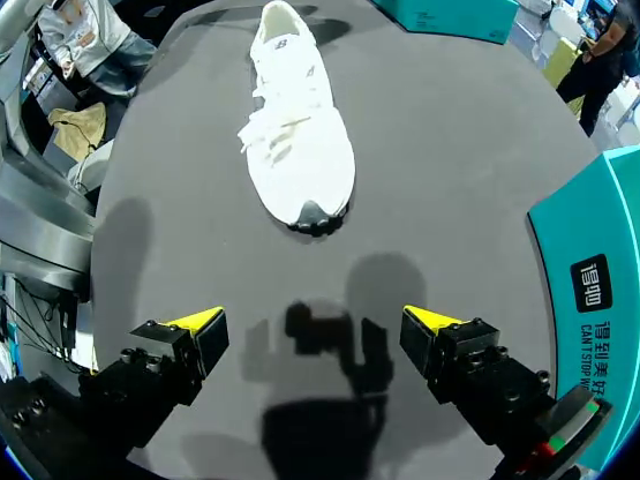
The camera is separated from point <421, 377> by 18.8 cm.
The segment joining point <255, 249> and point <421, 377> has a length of 20.5 cm.
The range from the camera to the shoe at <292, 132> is 19.2 cm.
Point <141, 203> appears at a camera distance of 26.7 cm.
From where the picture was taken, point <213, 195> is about 25.9 cm away.
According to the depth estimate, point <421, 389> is 18.5 cm from the camera.
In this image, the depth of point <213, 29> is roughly 40.7 cm.
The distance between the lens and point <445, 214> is 23.0 cm.
